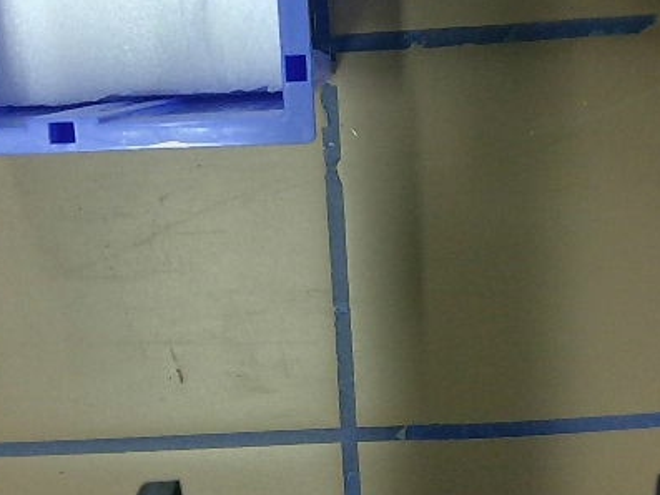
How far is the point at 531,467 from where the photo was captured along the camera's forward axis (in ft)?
1.600

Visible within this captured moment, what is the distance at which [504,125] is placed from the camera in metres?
0.439

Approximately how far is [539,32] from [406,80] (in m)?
0.079

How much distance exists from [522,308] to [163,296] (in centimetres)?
21.8

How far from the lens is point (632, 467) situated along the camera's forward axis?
485 millimetres

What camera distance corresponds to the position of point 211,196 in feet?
1.501

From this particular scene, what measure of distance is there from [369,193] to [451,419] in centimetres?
15.2

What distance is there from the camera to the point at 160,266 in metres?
0.470

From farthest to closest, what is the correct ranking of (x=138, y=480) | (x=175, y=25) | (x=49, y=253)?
(x=138, y=480)
(x=49, y=253)
(x=175, y=25)

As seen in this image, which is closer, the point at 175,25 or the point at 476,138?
the point at 175,25

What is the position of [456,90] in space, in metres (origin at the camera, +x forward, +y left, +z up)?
(0.436, -0.072, 0.090)

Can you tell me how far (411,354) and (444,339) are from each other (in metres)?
0.022

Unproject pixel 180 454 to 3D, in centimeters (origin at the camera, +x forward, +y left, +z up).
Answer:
(49.8, 9.5, -13.1)

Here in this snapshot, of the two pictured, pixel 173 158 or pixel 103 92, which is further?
pixel 173 158

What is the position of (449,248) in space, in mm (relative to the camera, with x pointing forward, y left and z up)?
(458, -71, 0)

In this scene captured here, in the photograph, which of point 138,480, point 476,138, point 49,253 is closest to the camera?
point 476,138

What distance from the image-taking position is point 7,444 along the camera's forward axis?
1.648ft

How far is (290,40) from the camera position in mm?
299

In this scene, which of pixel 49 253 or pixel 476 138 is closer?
pixel 476 138

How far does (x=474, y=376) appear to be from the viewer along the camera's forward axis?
0.476 m

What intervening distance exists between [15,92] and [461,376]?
304 mm

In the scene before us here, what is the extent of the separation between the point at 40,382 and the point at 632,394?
0.368 meters

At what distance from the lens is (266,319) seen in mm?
474
